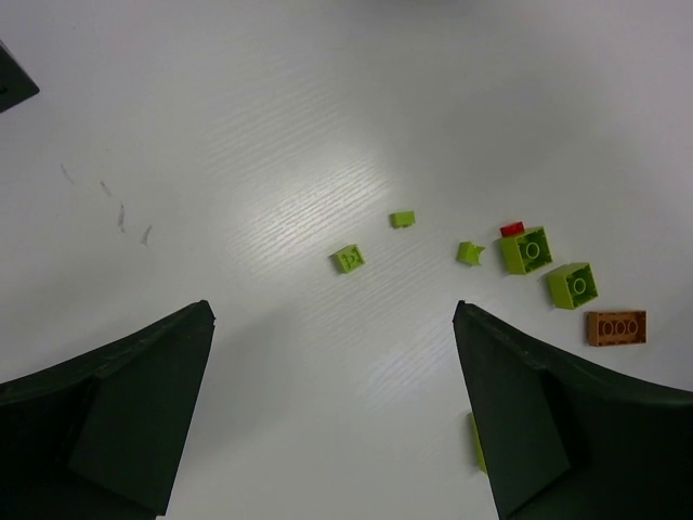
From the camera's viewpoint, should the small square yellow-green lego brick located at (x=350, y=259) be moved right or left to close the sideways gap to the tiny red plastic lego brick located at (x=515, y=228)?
Right.

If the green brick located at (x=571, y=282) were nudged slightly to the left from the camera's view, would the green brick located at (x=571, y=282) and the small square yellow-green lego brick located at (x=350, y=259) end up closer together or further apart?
Closer together.

